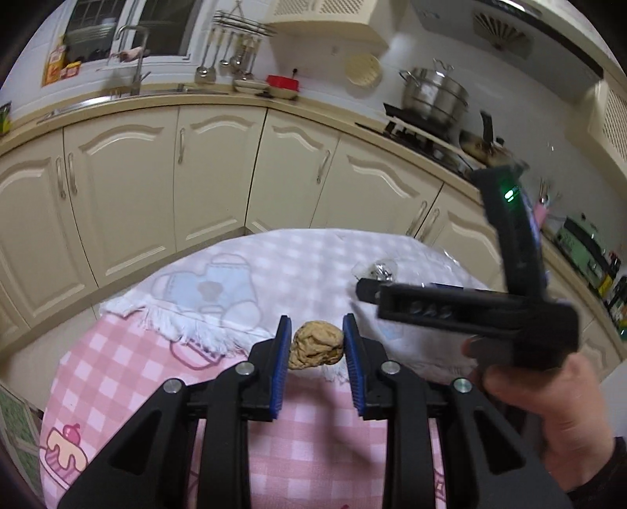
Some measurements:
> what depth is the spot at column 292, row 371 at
0.145 meters
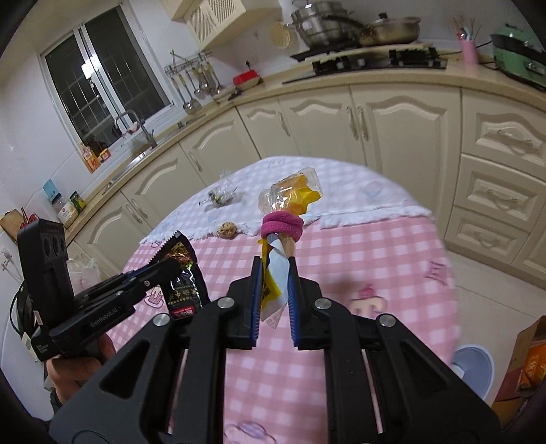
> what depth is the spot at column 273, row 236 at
0.128 meters
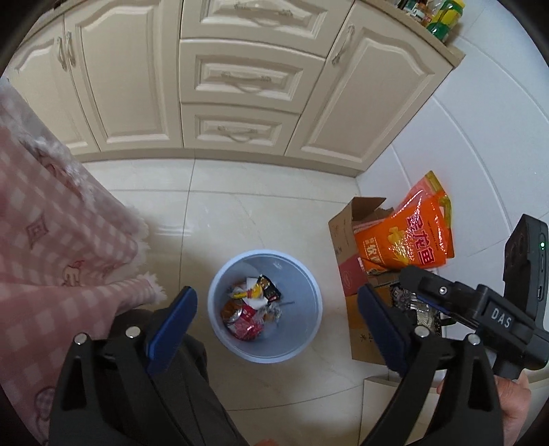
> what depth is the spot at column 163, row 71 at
0.417 meters
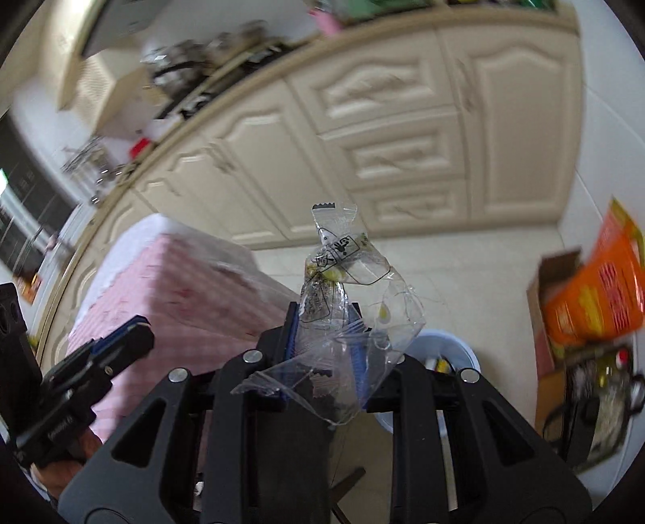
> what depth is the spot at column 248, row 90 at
0.588 meters
